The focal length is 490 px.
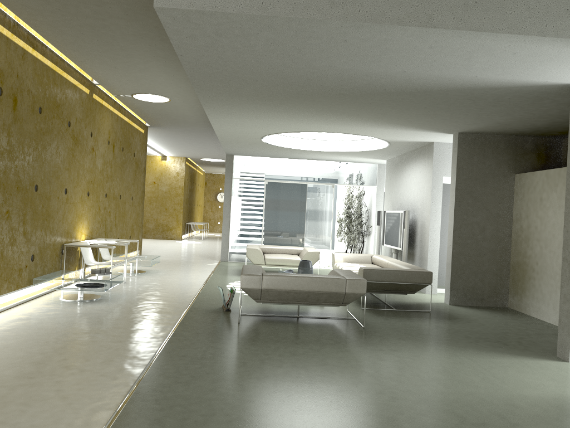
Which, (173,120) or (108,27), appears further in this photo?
(173,120)

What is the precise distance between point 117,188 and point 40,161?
3.69 meters

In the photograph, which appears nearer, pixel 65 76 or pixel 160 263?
pixel 65 76

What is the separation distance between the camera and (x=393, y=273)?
700 cm

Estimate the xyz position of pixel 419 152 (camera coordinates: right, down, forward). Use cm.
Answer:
(259, -118, 949)

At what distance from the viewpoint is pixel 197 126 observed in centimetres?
1203

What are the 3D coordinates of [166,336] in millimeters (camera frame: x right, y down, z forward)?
(-1182, 1227, 4933)

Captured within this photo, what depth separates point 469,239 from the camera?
7.74 m

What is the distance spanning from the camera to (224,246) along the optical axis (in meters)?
12.5

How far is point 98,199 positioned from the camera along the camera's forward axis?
888cm

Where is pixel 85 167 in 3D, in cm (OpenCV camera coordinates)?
(-329, -77, 813)

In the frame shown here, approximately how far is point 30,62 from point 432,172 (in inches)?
254

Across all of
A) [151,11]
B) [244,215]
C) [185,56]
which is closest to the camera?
[185,56]

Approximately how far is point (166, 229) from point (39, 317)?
1414 cm

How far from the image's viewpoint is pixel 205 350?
4.55m

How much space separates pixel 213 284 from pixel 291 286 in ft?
10.4

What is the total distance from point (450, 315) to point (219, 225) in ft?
70.4

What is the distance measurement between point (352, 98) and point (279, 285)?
2373 mm

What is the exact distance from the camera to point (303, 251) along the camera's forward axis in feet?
34.1

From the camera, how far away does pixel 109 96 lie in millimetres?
9194

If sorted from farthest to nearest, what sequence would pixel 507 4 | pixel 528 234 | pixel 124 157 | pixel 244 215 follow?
pixel 244 215, pixel 124 157, pixel 528 234, pixel 507 4

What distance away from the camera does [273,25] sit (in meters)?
3.71

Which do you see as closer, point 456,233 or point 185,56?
point 185,56
